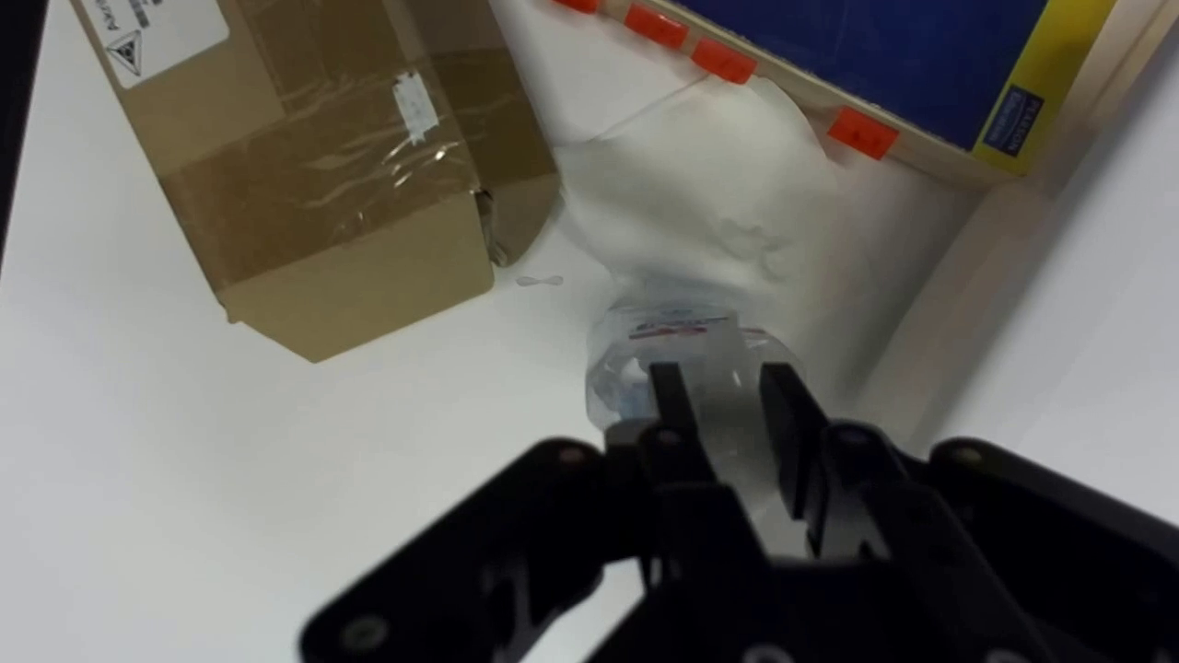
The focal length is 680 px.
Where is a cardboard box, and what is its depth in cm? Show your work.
Pixel: (333, 121)
Endpoints: (166, 193), (507, 50)
Apparent size = √((507 - 166)² + (193 - 50)²) = 370 px
Real size ≈ 14.3 cm
Depth = focal length × real size / apparent size = 680 × 14.3 / 370 = 26.3 cm
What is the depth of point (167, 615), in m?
0.347
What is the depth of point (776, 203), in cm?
31.6
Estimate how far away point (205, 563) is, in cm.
34.3
